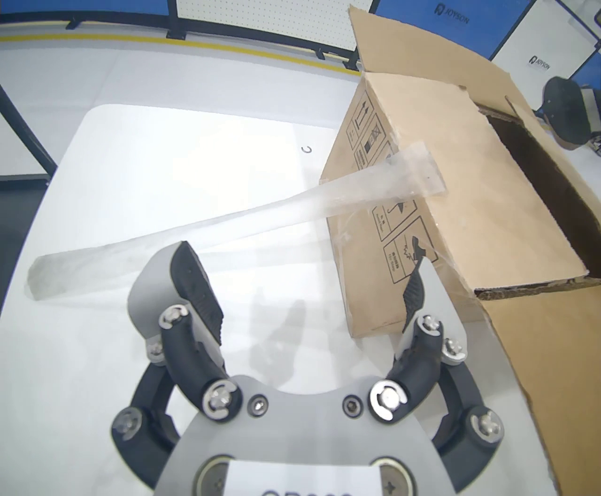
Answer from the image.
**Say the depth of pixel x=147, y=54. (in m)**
1.442 m.

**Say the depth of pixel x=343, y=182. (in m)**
0.161 m.

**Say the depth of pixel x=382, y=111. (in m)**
0.186 m.

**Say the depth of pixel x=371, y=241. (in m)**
0.209 m.

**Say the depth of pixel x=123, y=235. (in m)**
0.248 m.

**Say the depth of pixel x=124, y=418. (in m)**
0.062 m.

